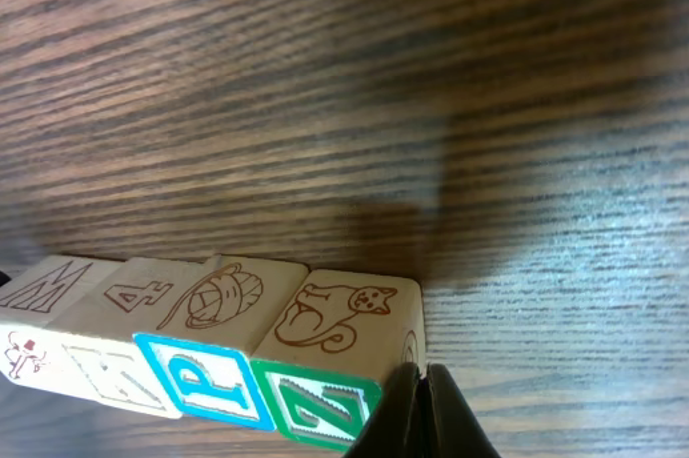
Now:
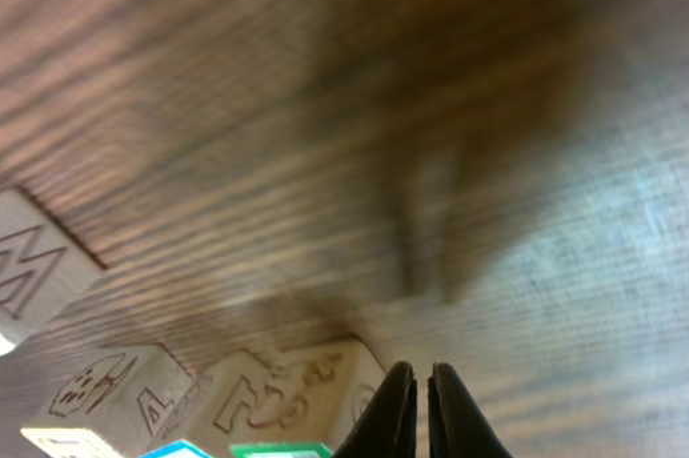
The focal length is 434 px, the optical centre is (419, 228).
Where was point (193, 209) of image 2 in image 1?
[230, 148]
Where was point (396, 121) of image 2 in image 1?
[474, 101]
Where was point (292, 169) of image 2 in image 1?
[350, 127]
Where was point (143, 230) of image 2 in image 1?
[166, 159]
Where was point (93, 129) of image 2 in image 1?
[142, 41]
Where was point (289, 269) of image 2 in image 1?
[316, 229]
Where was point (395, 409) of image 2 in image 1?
on the gripper
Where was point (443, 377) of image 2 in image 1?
on the gripper
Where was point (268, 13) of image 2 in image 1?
out of view
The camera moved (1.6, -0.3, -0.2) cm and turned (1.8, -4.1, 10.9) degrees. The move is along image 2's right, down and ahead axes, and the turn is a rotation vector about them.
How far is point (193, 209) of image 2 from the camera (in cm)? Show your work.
Same point in image 1: (230, 148)
Lens distortion: small
With the camera's turn undone = (230, 148) rotated by (-1.8, 4.1, -10.9) degrees = (256, 197)
Shift in x = 256 - 193 = 63 px
Pixels from centre = 256 - 419 = -163 px
Depth = (focal length × move right - pixels from centre × move ahead) / shift = (434 × 1.6 - (-163) × (-0.2)) / 63 = (694.4 - 32.6) / 63 = 661.8 / 63 = 10.5 cm
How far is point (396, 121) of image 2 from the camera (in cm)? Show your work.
Same point in image 1: (474, 101)
Lens distortion: small
With the camera's turn undone = (474, 101) rotated by (-1.8, 4.1, -10.9) degrees = (481, 103)
Shift in x = 481 - 396 = 85 px
Pixels from centre = 481 - 419 = 62 px
Depth = (focal length × move right - pixels from centre × move ahead) / shift = (434 × 1.6 - 62 × (-0.2)) / 85 = (694.4 - (-12.4)) / 85 = 706.8 / 85 = 8.3 cm
